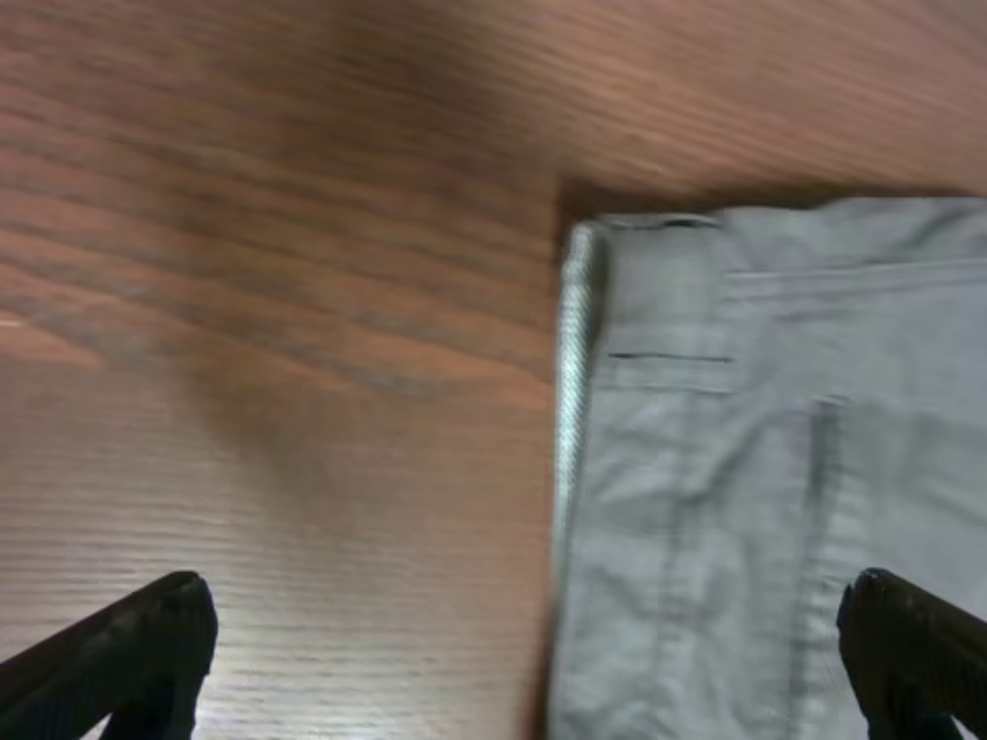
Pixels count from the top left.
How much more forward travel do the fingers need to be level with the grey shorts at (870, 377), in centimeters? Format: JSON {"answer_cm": 15.9}
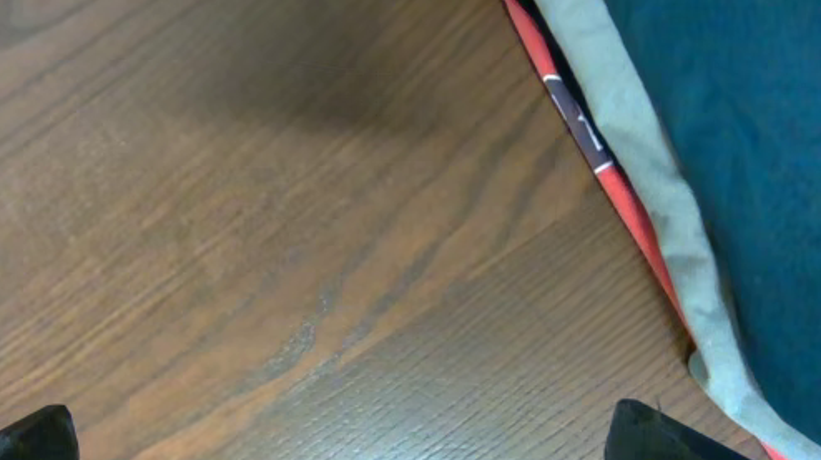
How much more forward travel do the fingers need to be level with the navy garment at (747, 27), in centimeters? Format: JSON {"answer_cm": 13.5}
